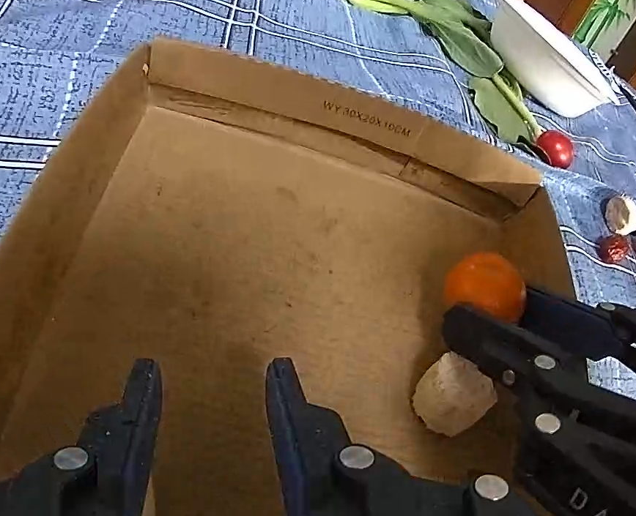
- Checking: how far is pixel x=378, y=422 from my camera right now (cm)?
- 15.2 cm
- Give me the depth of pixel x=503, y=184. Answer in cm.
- 21.4 cm
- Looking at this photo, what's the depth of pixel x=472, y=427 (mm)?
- 166 mm
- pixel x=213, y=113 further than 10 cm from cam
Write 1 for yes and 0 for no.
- 1
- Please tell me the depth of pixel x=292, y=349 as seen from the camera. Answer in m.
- 0.155 m
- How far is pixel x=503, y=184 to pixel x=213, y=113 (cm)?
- 14.6 cm
